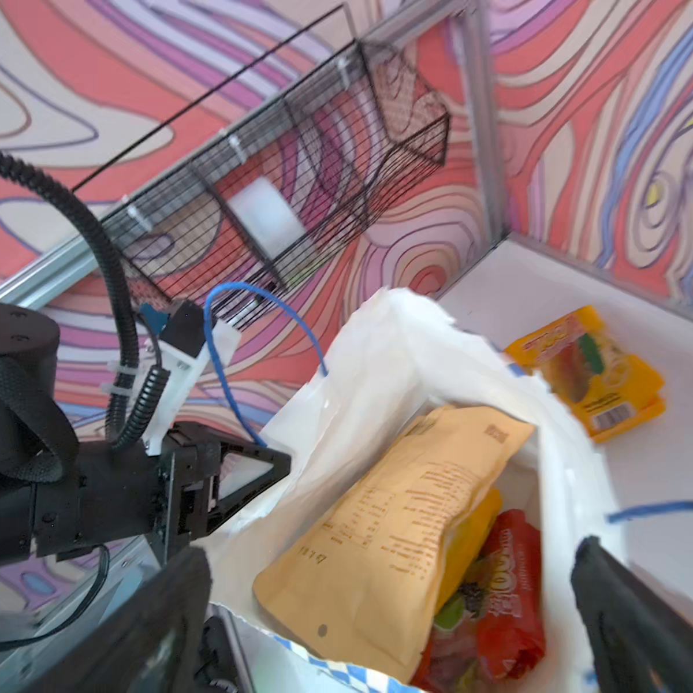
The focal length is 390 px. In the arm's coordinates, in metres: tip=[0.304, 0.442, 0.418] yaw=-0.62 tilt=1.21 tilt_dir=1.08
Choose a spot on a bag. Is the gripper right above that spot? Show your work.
Bag: pixel (380, 360)
Going straight down, the gripper lands at: (506, 667)
Offset right in the picture ≈ -0.064 m
Offset up in the picture ≈ 0.216 m
Picture right, in the arm's axes = (cos(yaw), sin(yaw)) = (cos(-0.62), sin(-0.62)) = (0.814, -0.581)
Picture up, in the arm's axes = (-sin(yaw), cos(yaw)) = (0.581, 0.814)
Move = offset right * picture right + offset up * picture up = -0.064 * (0.814, -0.581) + 0.216 * (0.581, 0.814) = (0.073, 0.213) m
New position = tip + move = (0.304, 0.442) + (0.073, 0.213) = (0.377, 0.655) m
Distance to move = sqrt(0.073^2 + 0.213^2) = 0.225 m
Lined up (within 0.02 m)? 0.225 >= 0.02, so no
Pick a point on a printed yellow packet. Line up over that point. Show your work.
Printed yellow packet: pixel (405, 510)
Going straight down, the gripper lands at: (506, 667)
Offset right in the picture ≈ -0.057 m
Offset up in the picture ≈ 0.096 m
Picture right, in the arm's axes = (cos(yaw), sin(yaw)) = (cos(-0.62), sin(-0.62)) = (0.814, -0.581)
Picture up, in the arm's axes = (-sin(yaw), cos(yaw)) = (0.581, 0.814)
Move = offset right * picture right + offset up * picture up = -0.057 * (0.814, -0.581) + 0.096 * (0.581, 0.814) = (0.009, 0.111) m
New position = tip + move = (0.304, 0.442) + (0.009, 0.111) = (0.313, 0.553) m
Distance to move = sqrt(0.009^2 + 0.111^2) = 0.111 m
Lined up before the move (within 0.02 m)? 0.111 >= 0.02, so no
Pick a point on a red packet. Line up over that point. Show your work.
Red packet: pixel (513, 588)
Going straight down, the gripper lands at: (506, 667)
Offset right in the picture ≈ 0.016 m
Offset up in the picture ≈ 0.051 m
Picture right, in the arm's axes = (cos(yaw), sin(yaw)) = (cos(-0.62), sin(-0.62)) = (0.814, -0.581)
Picture up, in the arm's axes = (-sin(yaw), cos(yaw)) = (0.581, 0.814)
Move = offset right * picture right + offset up * picture up = 0.016 * (0.814, -0.581) + 0.051 * (0.581, 0.814) = (0.043, 0.032) m
New position = tip + move = (0.304, 0.442) + (0.043, 0.032) = (0.347, 0.474) m
Distance to move = sqrt(0.043^2 + 0.032^2) = 0.054 m
Lined up before the move (within 0.02 m)? 0.054 >= 0.02, so no
